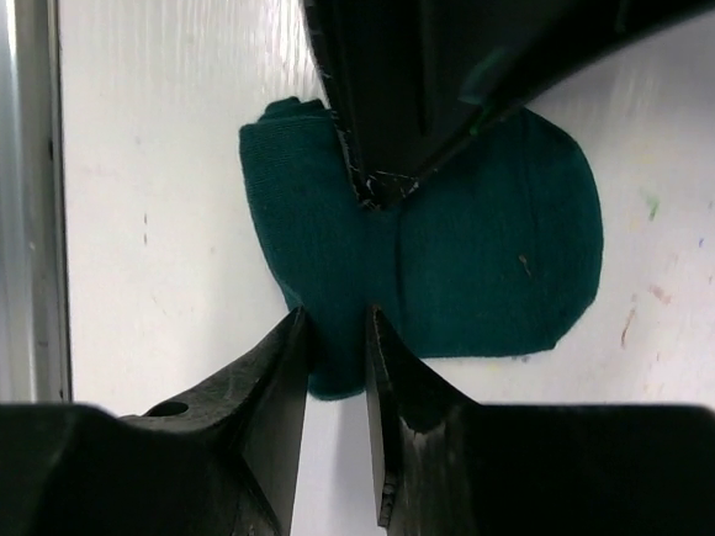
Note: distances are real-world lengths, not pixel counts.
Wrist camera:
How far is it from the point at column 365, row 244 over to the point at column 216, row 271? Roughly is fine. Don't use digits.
Six centimetres.
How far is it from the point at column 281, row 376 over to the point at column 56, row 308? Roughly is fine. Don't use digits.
Fifteen centimetres.
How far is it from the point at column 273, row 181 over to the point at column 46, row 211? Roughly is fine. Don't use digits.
Eleven centimetres.
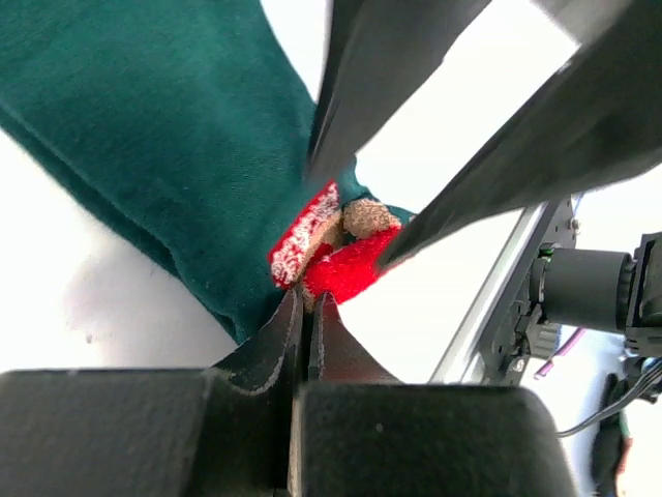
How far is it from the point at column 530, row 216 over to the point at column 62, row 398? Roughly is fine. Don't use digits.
Thirty-six centimetres.
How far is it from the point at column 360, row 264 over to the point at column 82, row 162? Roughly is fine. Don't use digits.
Nine centimetres.
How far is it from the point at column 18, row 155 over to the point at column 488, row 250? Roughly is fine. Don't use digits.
Twenty-seven centimetres.
